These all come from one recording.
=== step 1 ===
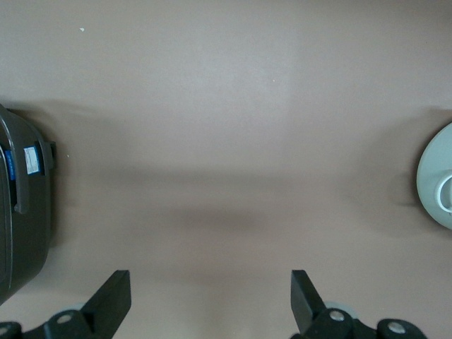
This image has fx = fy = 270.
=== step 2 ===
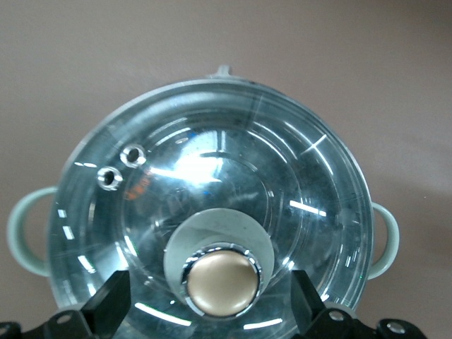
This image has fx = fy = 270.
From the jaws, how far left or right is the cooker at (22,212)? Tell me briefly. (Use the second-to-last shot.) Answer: Should be 32.1 cm left.
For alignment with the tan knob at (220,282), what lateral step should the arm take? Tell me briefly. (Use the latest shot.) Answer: 0.6 cm right, roughly.
